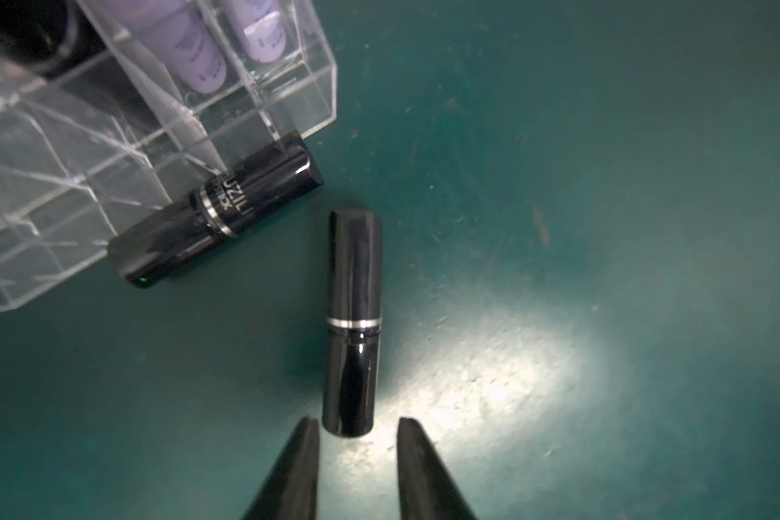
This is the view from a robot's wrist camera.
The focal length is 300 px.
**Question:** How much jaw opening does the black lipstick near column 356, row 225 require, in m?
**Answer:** About 0.019 metres, judging by the image.

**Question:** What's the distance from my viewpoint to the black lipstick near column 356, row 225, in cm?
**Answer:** About 10.4 centimetres from the camera.

